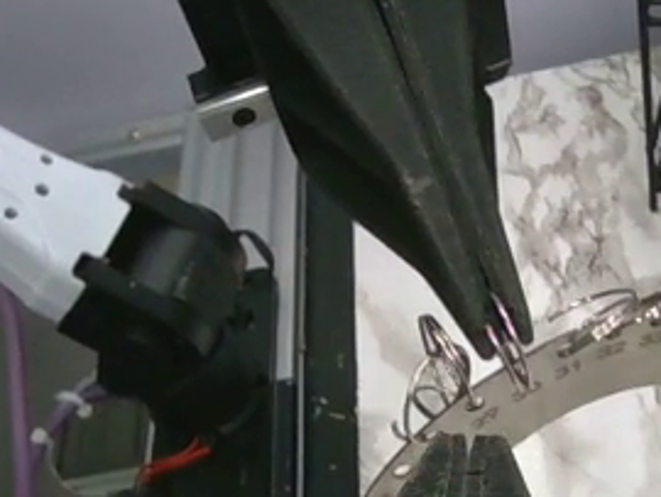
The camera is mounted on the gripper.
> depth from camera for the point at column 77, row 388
63.3 cm
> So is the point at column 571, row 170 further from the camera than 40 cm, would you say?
yes
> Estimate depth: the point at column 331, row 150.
22.1 cm
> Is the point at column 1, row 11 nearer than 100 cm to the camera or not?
yes
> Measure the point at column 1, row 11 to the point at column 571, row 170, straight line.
41.7 cm
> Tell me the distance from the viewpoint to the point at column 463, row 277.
19.1 cm
